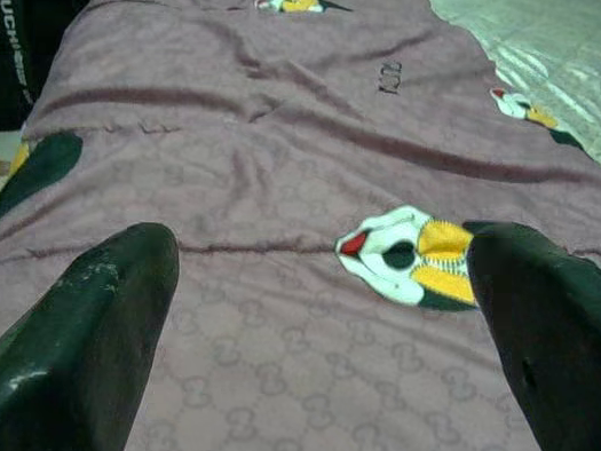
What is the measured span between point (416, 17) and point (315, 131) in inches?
14.99

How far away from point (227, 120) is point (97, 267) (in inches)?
12.55

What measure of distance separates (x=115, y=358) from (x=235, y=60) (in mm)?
441

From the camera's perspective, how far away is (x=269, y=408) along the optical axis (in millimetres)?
205

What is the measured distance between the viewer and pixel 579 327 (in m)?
0.065

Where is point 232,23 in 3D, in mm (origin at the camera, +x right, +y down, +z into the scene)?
(-80, -239, 543)

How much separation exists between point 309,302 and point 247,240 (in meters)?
0.057

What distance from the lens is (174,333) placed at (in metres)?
0.226

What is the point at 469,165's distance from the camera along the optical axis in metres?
0.384

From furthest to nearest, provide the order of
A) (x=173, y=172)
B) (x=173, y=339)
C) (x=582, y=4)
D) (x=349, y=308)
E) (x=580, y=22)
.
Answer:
(x=582, y=4), (x=580, y=22), (x=173, y=172), (x=349, y=308), (x=173, y=339)

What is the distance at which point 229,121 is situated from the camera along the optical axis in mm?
376

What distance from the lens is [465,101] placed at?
0.488 metres

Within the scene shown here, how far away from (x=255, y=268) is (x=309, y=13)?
454 mm

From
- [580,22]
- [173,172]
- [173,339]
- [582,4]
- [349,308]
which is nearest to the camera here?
[173,339]

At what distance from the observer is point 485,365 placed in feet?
0.770

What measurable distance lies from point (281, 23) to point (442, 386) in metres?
0.481

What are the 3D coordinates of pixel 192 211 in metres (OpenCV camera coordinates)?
(-0.069, -0.009, 0.297)

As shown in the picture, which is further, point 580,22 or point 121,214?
point 580,22

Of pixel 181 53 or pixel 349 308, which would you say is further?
pixel 181 53

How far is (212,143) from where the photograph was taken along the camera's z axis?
35.3cm

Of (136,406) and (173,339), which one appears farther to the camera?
(173,339)

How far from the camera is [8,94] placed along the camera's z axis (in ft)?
3.035

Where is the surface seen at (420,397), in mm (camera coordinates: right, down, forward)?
(56, 80, 217)
